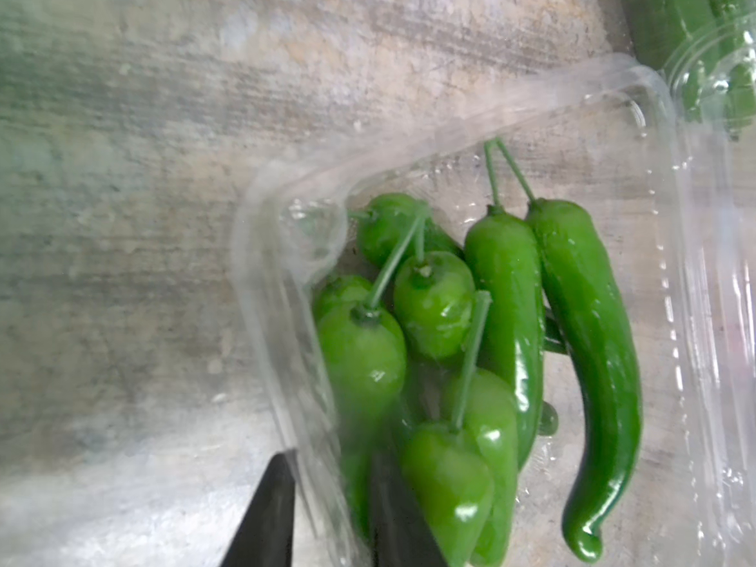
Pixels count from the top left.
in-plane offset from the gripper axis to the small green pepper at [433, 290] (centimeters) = right: 2.6 / up: 2.4
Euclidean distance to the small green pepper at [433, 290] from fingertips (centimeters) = 4.9
